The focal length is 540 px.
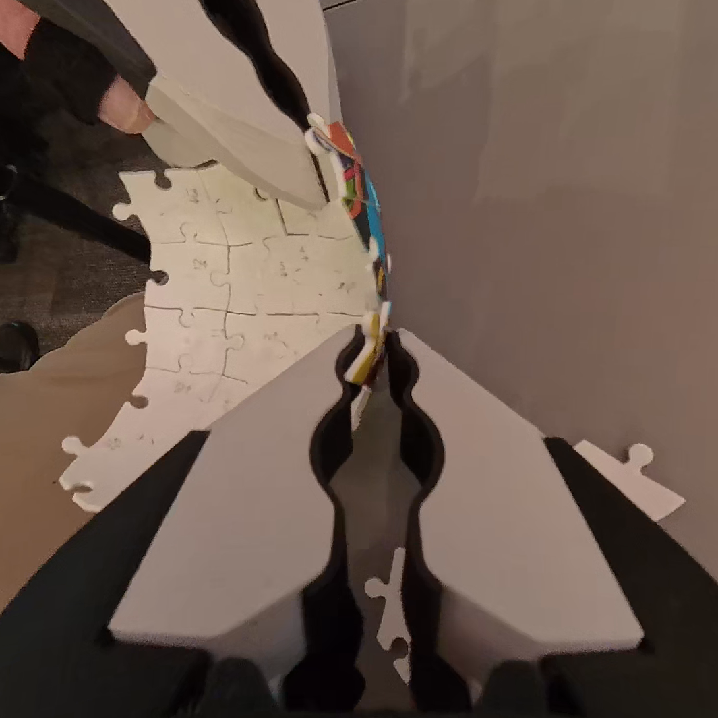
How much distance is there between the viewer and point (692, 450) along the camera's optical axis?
13.2 cm

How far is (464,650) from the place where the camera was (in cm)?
6.8

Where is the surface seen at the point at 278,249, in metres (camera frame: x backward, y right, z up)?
(-0.188, -0.027, 0.036)

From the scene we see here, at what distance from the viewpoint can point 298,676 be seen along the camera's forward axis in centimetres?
16.5

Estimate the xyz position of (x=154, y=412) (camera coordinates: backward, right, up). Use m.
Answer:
(-0.180, -0.067, -0.019)

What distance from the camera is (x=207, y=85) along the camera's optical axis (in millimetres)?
148

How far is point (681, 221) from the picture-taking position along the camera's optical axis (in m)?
0.146

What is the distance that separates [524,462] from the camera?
88 mm

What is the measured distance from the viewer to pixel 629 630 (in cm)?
6.2

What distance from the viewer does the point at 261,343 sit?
190 millimetres

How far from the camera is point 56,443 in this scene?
0.318 meters

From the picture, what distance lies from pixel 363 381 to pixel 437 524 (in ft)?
0.185

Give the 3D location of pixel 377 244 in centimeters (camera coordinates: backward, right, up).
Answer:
(-14.3, 0.5, 2.9)

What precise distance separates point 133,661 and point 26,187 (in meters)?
0.580
